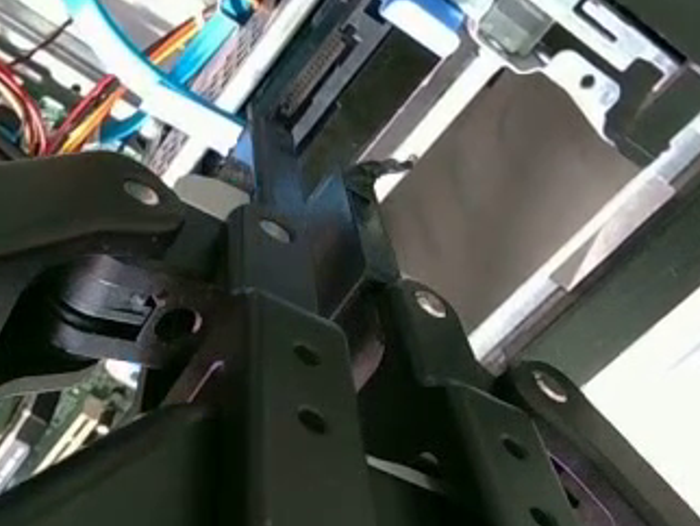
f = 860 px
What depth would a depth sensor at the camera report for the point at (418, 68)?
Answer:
~19 centimeters
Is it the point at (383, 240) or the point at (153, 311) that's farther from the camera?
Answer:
the point at (383, 240)
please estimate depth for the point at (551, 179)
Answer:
~26 centimeters
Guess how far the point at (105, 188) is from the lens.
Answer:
~11 centimeters
